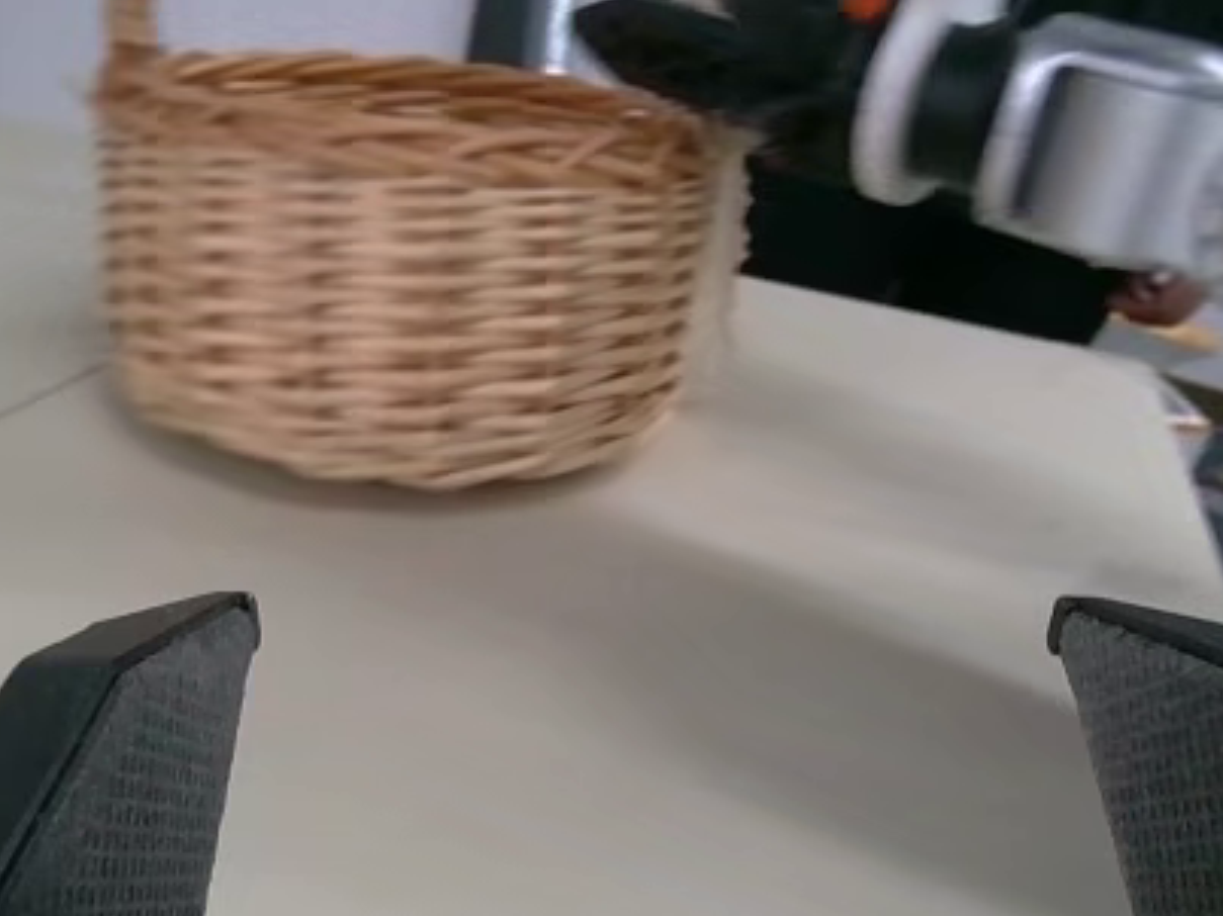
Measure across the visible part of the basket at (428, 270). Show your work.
True size ≈ 19.7 cm
Edge pixels: (97, 78), (666, 409)
Size in the image = √((666 − 97)² + (409 − 78)²) = 658 px
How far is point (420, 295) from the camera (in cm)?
32.0
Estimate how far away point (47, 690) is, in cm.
7.4
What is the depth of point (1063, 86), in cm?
29.8
